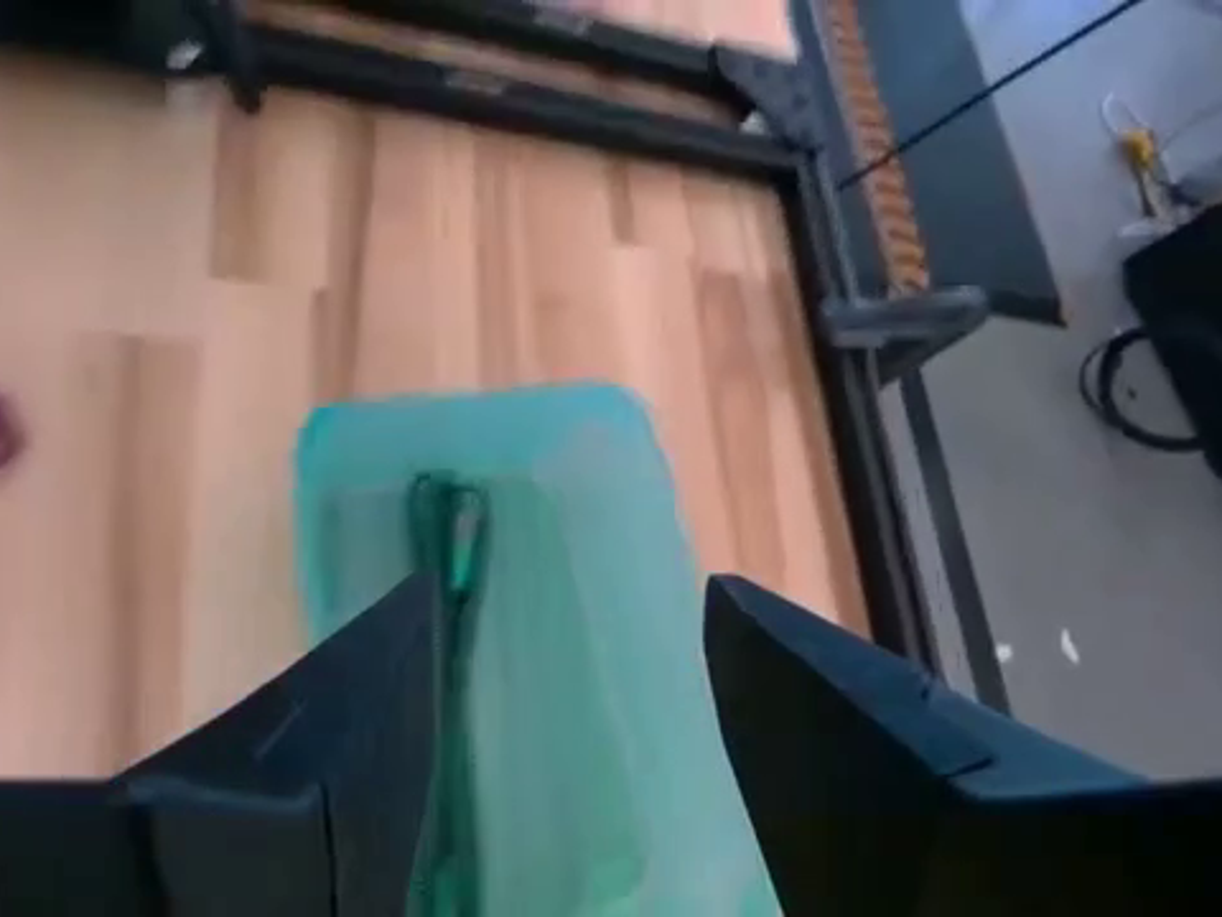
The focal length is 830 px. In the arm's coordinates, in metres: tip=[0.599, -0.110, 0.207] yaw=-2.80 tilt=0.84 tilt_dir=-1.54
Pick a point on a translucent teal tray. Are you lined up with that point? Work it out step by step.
Translucent teal tray: at (574, 551)
Spot straight below the gripper: (343, 749)
Gap right in the picture ≈ 0.087 m
Gap up in the picture ≈ 0.081 m
Picture right, in the arm's axes = (cos(yaw), sin(yaw)) = (cos(-2.80), sin(-2.80)) = (-0.942, -0.335)
Picture up, in the arm's axes = (-sin(yaw), cos(yaw)) = (0.335, -0.942)
Move = gap right × picture right + gap up × picture up = 0.087 × (-0.942, -0.335) + 0.081 × (0.335, -0.942) = (-0.055, -0.105) m
Target = tip + move = (0.599, -0.110) + (-0.055, -0.105) = (0.544, -0.215) m
Length of the move = √((-0.055)² + (-0.105)²) = 0.119 m
Lined up (within 0.02 m)? 0.119 ≥ 0.02, so no
